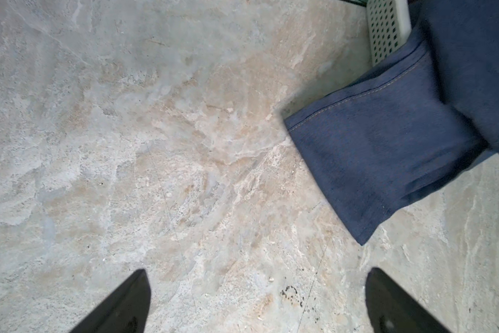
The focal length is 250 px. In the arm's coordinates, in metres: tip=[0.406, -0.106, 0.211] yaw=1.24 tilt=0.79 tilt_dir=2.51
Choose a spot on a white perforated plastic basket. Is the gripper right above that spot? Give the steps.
White perforated plastic basket: at (386, 16)
Spot straight below the gripper: (208, 233)
Offset right in the image ≈ 0.232 m
Offset up in the image ≈ 0.271 m
Image right, in the arm's axes = (cos(yaw), sin(yaw)) = (cos(1.24), sin(1.24)) = (0.325, 0.946)
Image up, in the arm's axes = (-sin(yaw), cos(yaw)) = (-0.946, 0.325)
Move = offset right × image right + offset up × image up = 0.232 × (0.325, 0.946) + 0.271 × (-0.946, 0.325) = (-0.181, 0.308) m
Goal = tip + move = (0.406, -0.106) + (-0.181, 0.308) = (0.225, 0.202) m
Distance to move = √((-0.181)² + 0.308²) = 0.357 m
Lined up (within 0.02 m)? 0.357 ≥ 0.02, so no
